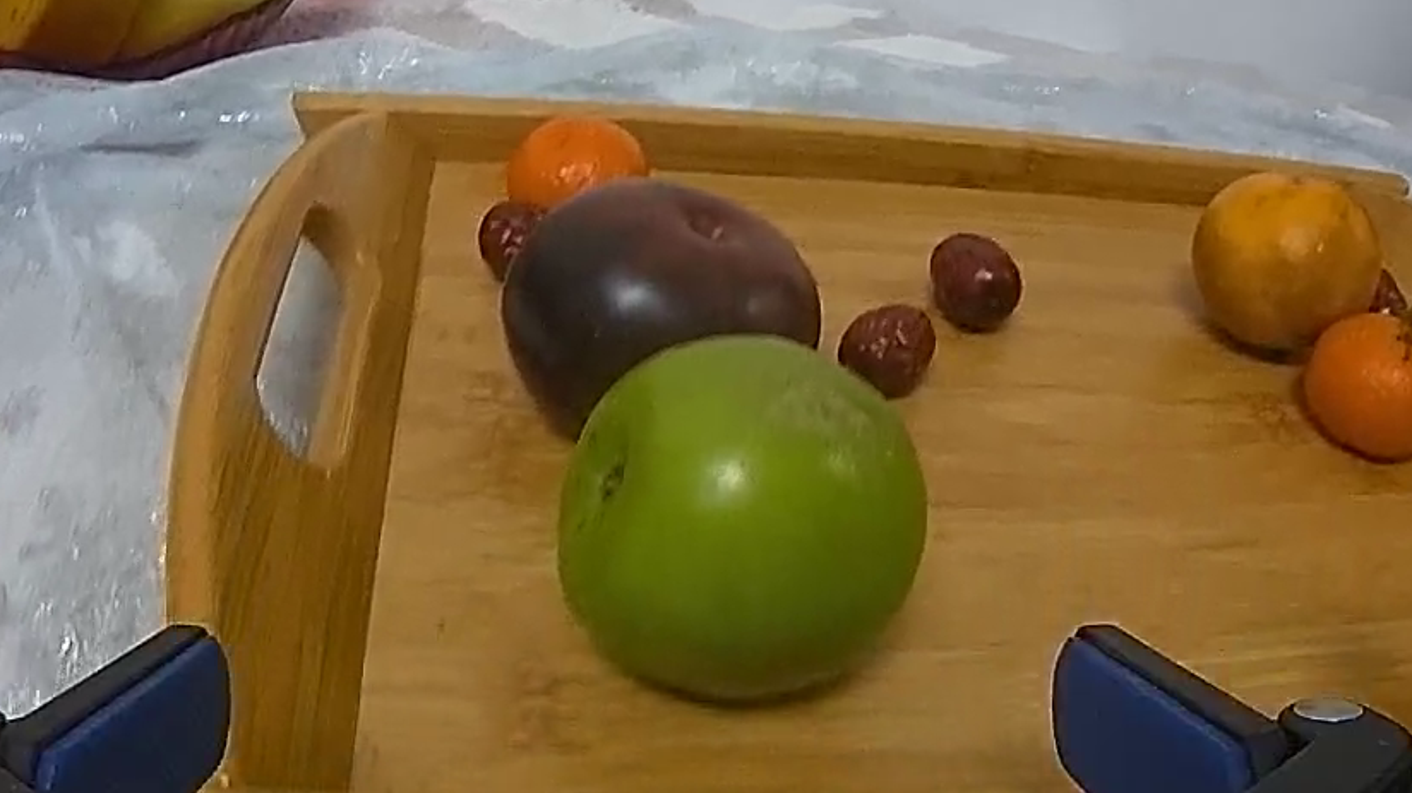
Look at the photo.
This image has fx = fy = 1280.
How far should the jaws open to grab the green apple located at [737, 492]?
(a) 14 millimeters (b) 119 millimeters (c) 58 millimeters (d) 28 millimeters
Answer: (c)
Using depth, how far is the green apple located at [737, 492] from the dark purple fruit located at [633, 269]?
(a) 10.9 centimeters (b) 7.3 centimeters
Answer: (b)
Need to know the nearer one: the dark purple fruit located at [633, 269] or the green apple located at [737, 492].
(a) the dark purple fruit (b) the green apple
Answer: (b)
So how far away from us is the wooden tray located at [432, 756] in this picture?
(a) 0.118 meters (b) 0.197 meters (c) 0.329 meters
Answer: (b)
